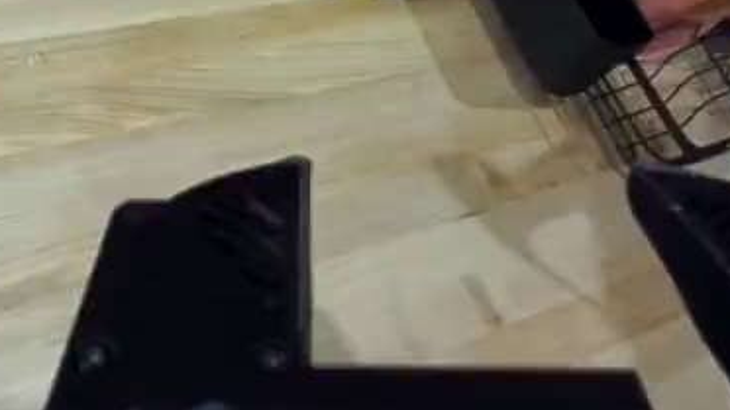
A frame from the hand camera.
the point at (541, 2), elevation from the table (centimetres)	9
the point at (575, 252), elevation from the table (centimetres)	0
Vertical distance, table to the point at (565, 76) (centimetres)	7
